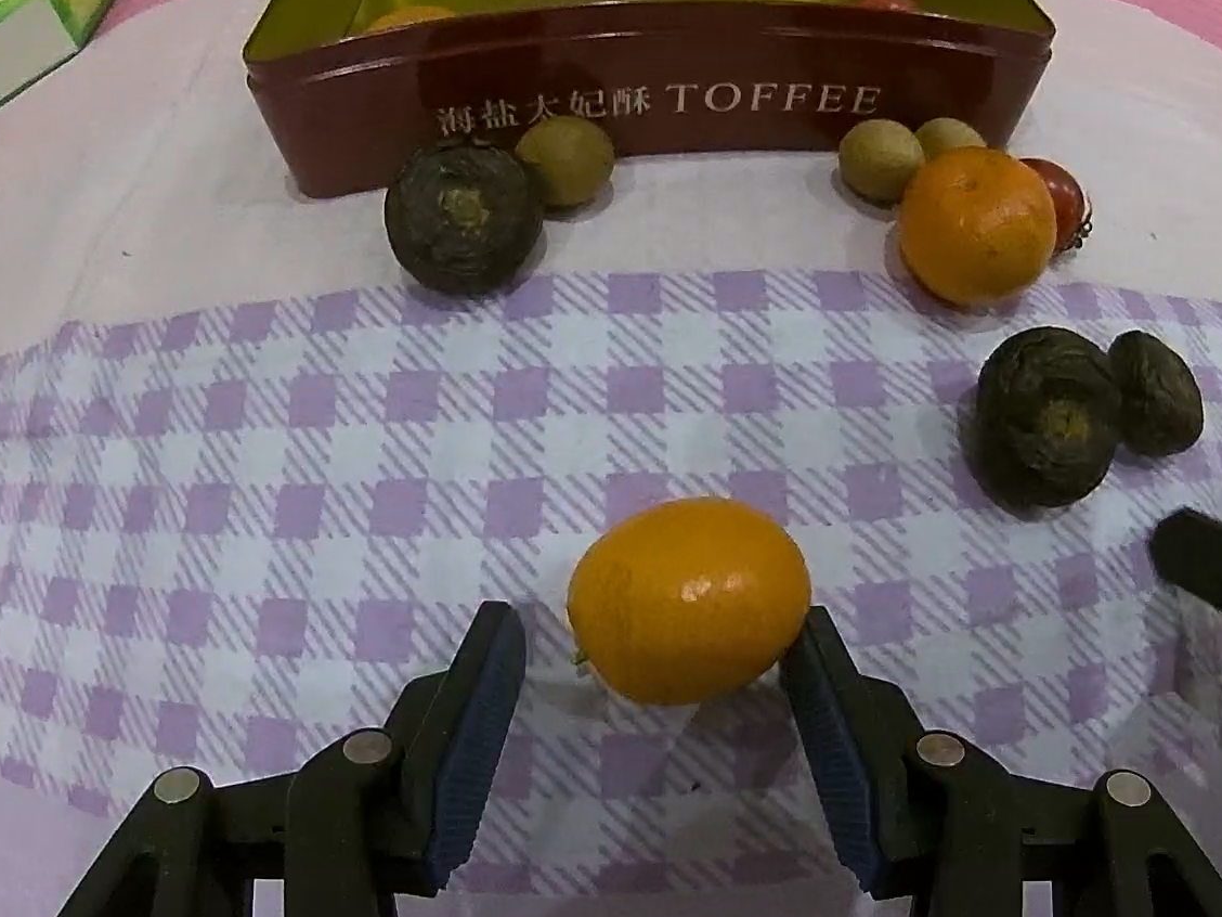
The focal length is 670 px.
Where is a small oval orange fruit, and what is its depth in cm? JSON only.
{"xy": [688, 598], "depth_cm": 9.8}
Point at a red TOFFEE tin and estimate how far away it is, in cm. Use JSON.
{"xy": [648, 103], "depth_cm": 16.1}
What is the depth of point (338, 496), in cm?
13.6
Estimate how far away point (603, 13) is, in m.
0.134
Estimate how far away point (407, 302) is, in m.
0.156
